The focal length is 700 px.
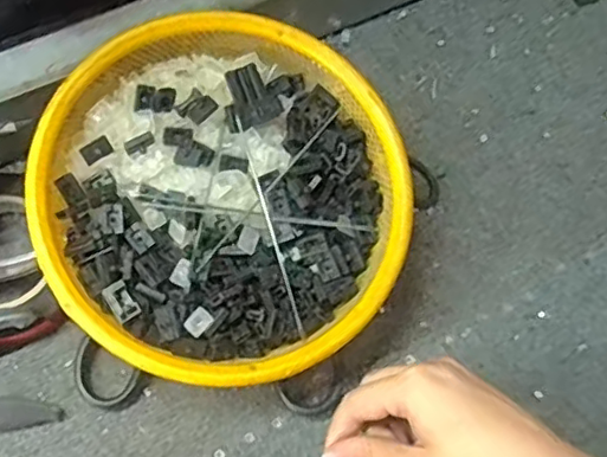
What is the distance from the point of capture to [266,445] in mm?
465

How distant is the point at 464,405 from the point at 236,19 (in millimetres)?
273

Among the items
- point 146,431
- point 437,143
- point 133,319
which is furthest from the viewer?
point 437,143

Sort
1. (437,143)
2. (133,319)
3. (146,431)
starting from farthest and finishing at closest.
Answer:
(437,143) > (146,431) > (133,319)

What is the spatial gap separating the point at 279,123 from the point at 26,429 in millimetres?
268

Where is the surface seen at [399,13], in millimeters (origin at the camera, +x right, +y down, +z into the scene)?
(79, -182, 603)

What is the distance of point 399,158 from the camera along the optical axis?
0.46 meters

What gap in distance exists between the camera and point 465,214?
21.47 inches

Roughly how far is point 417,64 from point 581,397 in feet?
0.93

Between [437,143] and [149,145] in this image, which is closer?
[149,145]

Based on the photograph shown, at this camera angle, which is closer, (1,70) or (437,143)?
(1,70)

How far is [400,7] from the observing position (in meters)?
0.60

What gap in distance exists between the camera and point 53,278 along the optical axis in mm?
392

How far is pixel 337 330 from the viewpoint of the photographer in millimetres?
421

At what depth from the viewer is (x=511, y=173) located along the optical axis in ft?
1.85

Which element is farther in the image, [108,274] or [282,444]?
[282,444]

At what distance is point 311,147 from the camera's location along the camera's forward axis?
474 millimetres

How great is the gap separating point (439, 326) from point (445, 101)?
0.19 meters

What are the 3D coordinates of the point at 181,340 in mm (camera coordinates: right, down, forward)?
(-76, 69, 425)

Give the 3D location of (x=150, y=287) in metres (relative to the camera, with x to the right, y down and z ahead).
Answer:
(-0.096, 0.037, 0.426)

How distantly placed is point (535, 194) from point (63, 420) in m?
0.39

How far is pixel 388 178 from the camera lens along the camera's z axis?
1.513ft

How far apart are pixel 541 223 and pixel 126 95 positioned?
325 mm
